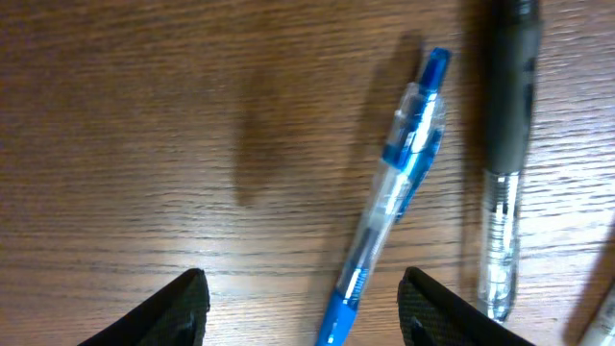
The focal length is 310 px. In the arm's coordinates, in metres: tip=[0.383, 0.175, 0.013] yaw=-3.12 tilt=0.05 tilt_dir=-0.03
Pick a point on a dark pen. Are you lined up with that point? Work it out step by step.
Dark pen: pixel (515, 43)
Spot straight below the gripper: (308, 238)
Offset right in the picture ≈ 0.050 m
Offset up in the picture ≈ 0.068 m
Picture right, in the arm's axes = (cos(yaw), sin(yaw)) = (cos(-3.12), sin(-3.12)) = (-1.000, -0.022)
Picture up, in the arm's axes = (-sin(yaw), cos(yaw)) = (0.022, -1.000)
Move = offset right * picture right + offset up * picture up = 0.050 * (-1.000, -0.022) + 0.068 * (0.022, -1.000) = (-0.049, -0.069) m
Goal = tip + move = (0.383, 0.175) + (-0.049, -0.069) = (0.334, 0.106) m
Length of the move = sqrt((-0.049)^2 + (-0.069)^2) = 0.085 m
Lined up (within 0.02 m)? 0.085 >= 0.02, so no
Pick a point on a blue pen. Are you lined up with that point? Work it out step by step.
Blue pen: pixel (417, 129)
Spot straight below the gripper: (308, 238)
Offset right in the picture ≈ 0.031 m
Offset up in the picture ≈ 0.044 m
Picture right, in the arm's axes = (cos(yaw), sin(yaw)) = (cos(-3.12), sin(-3.12)) = (-1.000, -0.022)
Picture up, in the arm's axes = (-sin(yaw), cos(yaw)) = (0.022, -1.000)
Move = offset right * picture right + offset up * picture up = 0.031 * (-1.000, -0.022) + 0.044 * (0.022, -1.000) = (-0.030, -0.045) m
Goal = tip + move = (0.383, 0.175) + (-0.030, -0.045) = (0.353, 0.130) m
Length of the move = sqrt((-0.030)^2 + (-0.045)^2) = 0.054 m
Lined up (within 0.02 m)? 0.054 >= 0.02, so no
